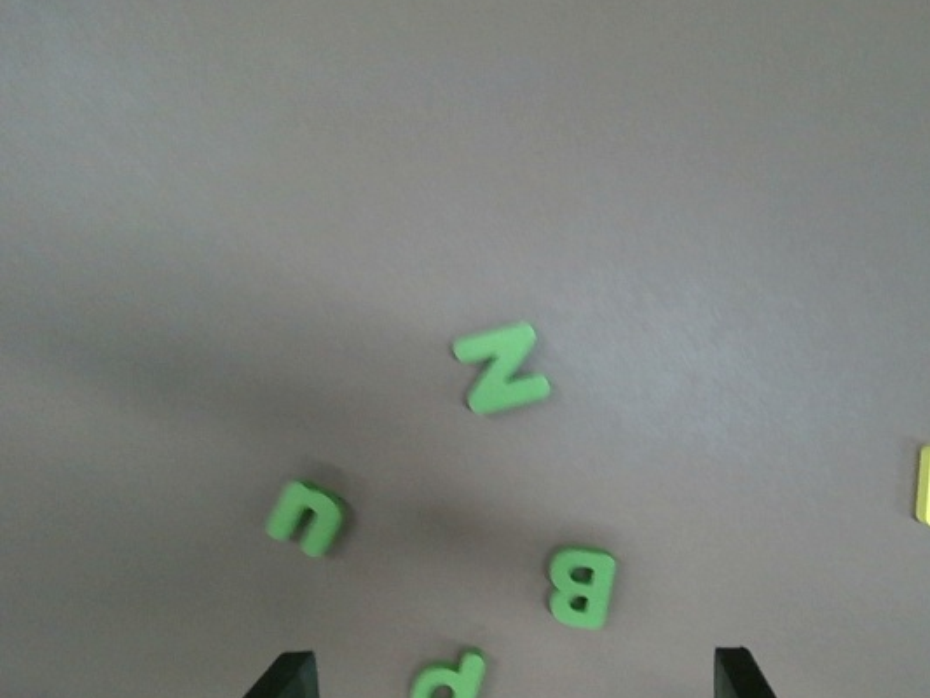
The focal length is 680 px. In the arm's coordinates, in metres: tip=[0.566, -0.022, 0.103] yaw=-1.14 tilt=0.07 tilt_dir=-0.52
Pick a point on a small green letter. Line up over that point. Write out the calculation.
Small green letter: at (583, 571)
Spot straight below the gripper: (516, 546)
Gap right in the image: about 0.027 m
Gap up in the image: about -0.011 m
Image right, in the arm's axes = (cos(yaw), sin(yaw)) = (cos(-1.14), sin(-1.14)) = (0.418, -0.909)
Image up, in the arm's axes = (-sin(yaw), cos(yaw)) = (0.909, 0.418)
Move = gap right * image right + gap up * image up = 0.027 * (0.418, -0.909) + (-0.011) * (0.909, 0.418) = (0.001, -0.029) m
Target = tip + move = (0.566, -0.022) + (0.001, -0.029) = (0.567, -0.051) m
Length of the move = sqrt(0.001^2 + (-0.029)^2) = 0.029 m
Lined up before the move (within 0.02 m)? 0.029 >= 0.02, so no
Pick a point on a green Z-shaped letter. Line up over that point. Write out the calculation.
Green Z-shaped letter: at (498, 391)
Spot straight below the gripper: (516, 546)
Gap right in the image: about -0.006 m
Gap up in the image: about 0.062 m
Image right, in the arm's axes = (cos(yaw), sin(yaw)) = (cos(-1.14), sin(-1.14)) = (0.418, -0.909)
Image up, in the arm's axes = (-sin(yaw), cos(yaw)) = (0.909, 0.418)
Move = gap right * image right + gap up * image up = -0.006 * (0.418, -0.909) + 0.062 * (0.909, 0.418) = (0.054, 0.031) m
Target = tip + move = (0.566, -0.022) + (0.054, 0.031) = (0.620, 0.009) m
Length of the move = sqrt(0.054^2 + 0.031^2) = 0.062 m
Lined up before the move (within 0.02 m)? 0.062 >= 0.02, so no
